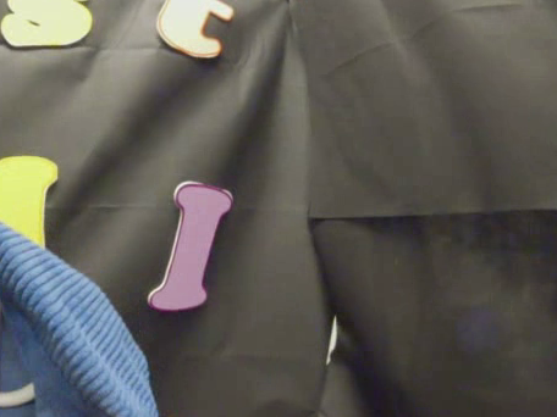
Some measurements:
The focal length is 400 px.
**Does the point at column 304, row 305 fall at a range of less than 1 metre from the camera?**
Yes

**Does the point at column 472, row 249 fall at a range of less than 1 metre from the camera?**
Yes

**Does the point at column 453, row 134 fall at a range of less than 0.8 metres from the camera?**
Yes

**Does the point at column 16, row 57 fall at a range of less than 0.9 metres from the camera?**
Yes

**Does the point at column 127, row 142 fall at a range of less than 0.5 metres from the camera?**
No

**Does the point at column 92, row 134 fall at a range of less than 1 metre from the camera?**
Yes

